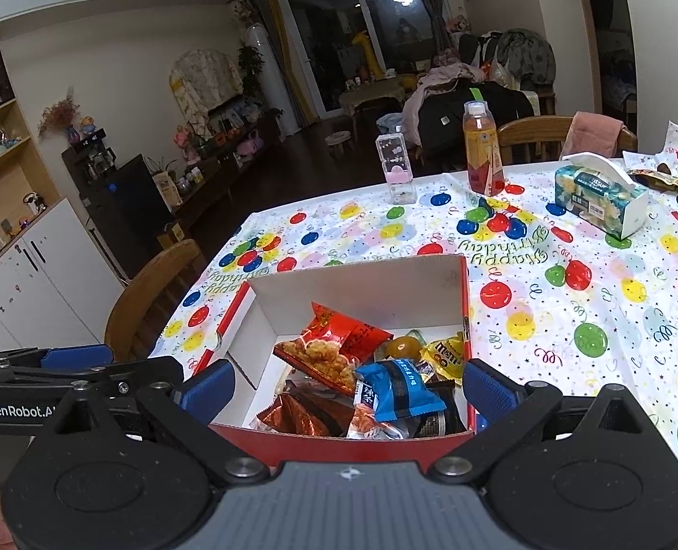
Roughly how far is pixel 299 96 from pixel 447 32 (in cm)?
229.1

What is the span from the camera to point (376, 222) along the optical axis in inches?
27.34

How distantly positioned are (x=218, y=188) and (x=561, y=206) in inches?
124.74

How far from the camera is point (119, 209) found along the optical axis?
207.8cm

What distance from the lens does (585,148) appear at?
0.813m

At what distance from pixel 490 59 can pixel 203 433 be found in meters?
3.157

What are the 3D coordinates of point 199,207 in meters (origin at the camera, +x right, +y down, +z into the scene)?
(-1.223, -0.592, 2.926)

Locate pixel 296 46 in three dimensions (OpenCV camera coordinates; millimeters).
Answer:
(-634, -3307, 4372)

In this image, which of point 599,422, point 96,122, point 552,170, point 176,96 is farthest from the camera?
point 176,96

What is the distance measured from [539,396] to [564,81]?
2.419m

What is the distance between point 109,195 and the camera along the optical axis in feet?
6.639

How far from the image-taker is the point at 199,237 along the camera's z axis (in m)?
2.840

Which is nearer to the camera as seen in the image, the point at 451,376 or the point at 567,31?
the point at 451,376

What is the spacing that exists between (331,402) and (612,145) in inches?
39.32

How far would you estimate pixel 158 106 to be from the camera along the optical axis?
2.849 metres

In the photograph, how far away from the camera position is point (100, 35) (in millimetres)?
2025

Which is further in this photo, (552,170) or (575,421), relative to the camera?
(552,170)

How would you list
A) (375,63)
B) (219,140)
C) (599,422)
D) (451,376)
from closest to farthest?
1. (599,422)
2. (451,376)
3. (219,140)
4. (375,63)

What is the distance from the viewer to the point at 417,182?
77.7cm

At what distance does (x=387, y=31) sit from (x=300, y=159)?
2.416 metres

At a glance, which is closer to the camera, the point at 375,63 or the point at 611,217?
the point at 611,217

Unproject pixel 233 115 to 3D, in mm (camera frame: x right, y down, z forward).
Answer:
(-1318, -1993, 3993)

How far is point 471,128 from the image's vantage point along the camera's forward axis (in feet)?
1.922
